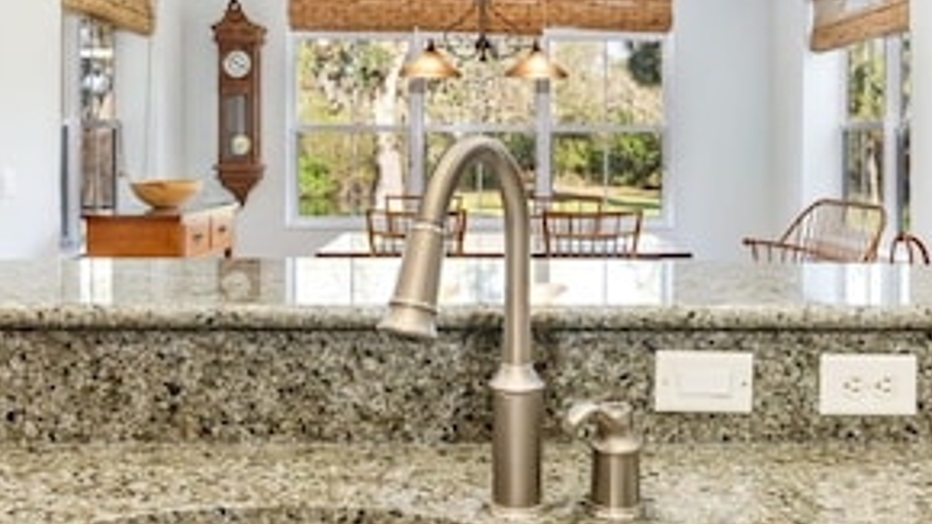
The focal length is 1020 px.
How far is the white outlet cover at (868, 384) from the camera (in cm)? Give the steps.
Opposite edges: (818, 384), (918, 384)
Physical span: about 11.4 cm
Apparent span = 918 - 818 = 100 px
Depth = focal length * physical span / apparent span = 1020 * 11.4 / 100 = 116.3 cm
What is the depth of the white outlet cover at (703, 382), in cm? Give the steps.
Opposite edges: (653, 379), (753, 382)
Physical span: about 11.5 cm
Apparent span = sqrt((753 - 653)^2 + (382 - 379)^2) = 100 px
Depth = focal length * physical span / apparent span = 1020 * 11.5 / 100 = 117.3 cm
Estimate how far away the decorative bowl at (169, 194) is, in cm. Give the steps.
Opposite edges: (130, 191), (199, 191)
Physical span: about 29.5 cm
Apparent span = 199 - 130 = 69 px
Depth = focal length * physical span / apparent span = 1020 * 29.5 / 69 = 436.1 cm
